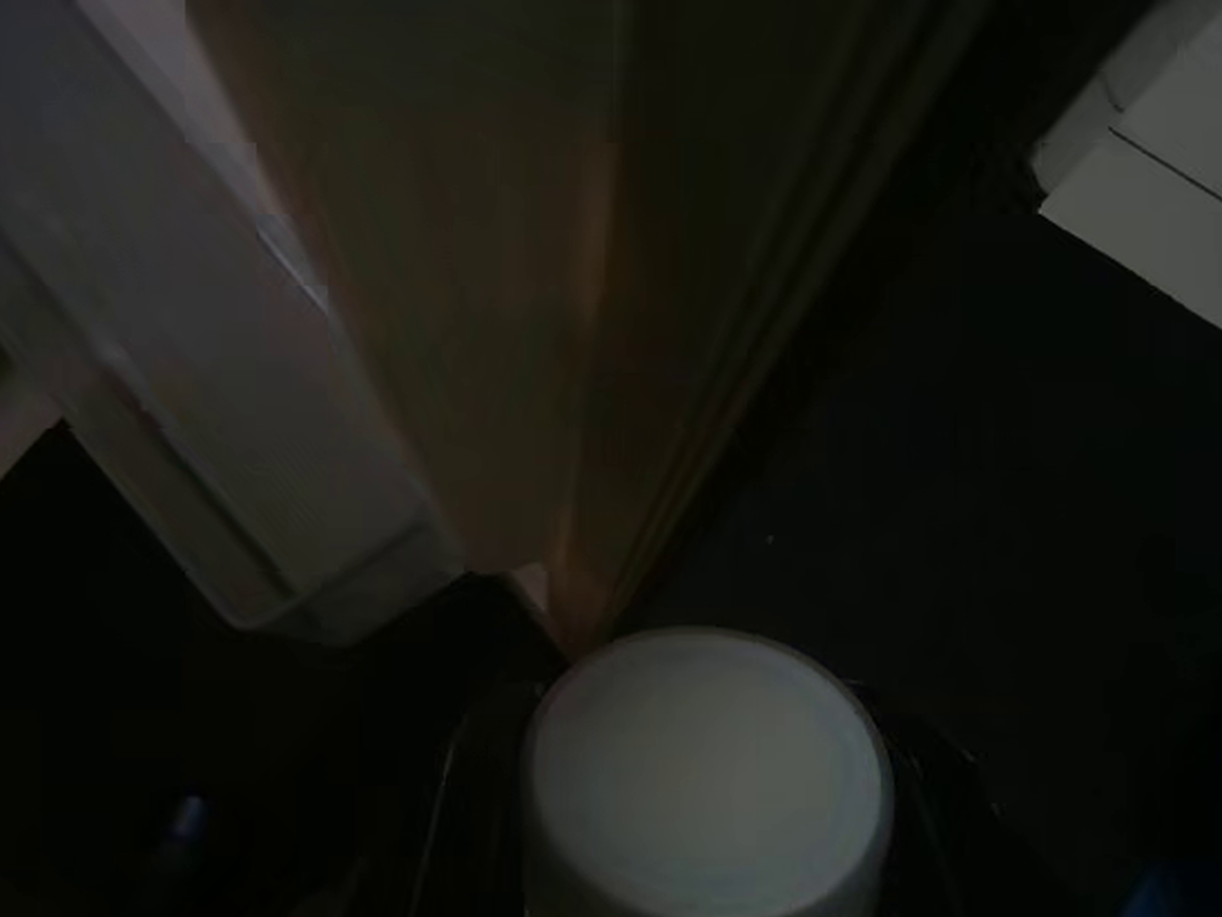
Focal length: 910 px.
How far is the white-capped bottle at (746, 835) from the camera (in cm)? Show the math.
Actual span ≈ 3.1 cm
Endpoints: (527, 835), (890, 835)
Apparent span = 890 - 527 = 363 px
Distance = focal length × actual span / apparent span = 910 × 3.1 / 363 = 7.8 cm
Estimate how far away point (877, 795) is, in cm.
7.8
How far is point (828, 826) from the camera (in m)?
0.075
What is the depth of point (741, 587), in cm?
64.7
